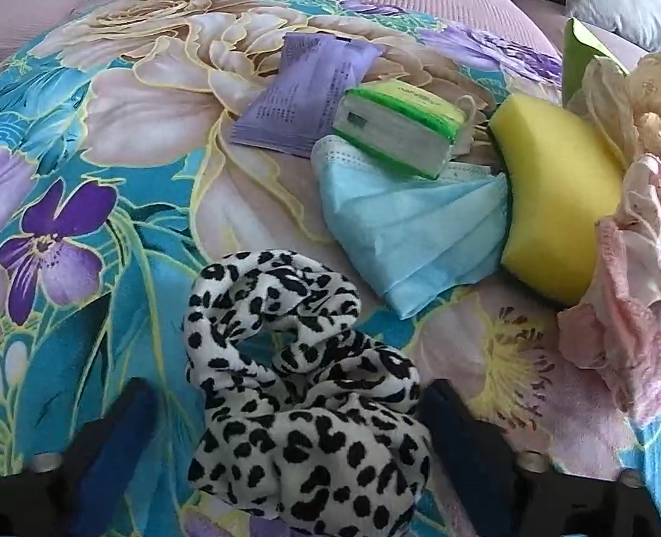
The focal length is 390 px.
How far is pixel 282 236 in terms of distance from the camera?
0.496 feet

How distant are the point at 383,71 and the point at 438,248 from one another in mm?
162

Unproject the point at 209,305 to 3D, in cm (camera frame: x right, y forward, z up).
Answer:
(-3.0, 9.4, -0.9)

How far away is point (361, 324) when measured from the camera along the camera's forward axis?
13.2 centimetres

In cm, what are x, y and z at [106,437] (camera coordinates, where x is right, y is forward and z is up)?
(-5.1, 7.3, -3.9)

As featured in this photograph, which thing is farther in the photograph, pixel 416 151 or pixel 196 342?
pixel 416 151

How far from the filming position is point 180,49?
22.9 centimetres

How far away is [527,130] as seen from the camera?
5.88 inches

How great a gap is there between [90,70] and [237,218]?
179mm

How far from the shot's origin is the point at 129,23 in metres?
0.27

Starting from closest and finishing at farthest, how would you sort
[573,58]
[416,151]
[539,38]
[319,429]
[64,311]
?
[319,429]
[64,311]
[416,151]
[573,58]
[539,38]

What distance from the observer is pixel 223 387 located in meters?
0.09

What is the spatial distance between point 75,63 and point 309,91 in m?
0.19

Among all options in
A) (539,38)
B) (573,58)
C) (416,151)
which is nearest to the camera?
(416,151)

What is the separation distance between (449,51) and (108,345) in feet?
1.03

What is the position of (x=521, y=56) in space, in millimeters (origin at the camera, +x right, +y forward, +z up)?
(188, 301, 201)

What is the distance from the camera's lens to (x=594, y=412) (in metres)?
0.12

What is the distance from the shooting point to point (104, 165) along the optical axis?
162 mm

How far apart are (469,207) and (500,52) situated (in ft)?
0.85

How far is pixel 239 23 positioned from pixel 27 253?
9.59 inches

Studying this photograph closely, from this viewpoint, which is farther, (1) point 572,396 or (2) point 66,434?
(1) point 572,396

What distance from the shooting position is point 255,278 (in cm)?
10.1

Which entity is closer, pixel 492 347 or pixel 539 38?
pixel 492 347
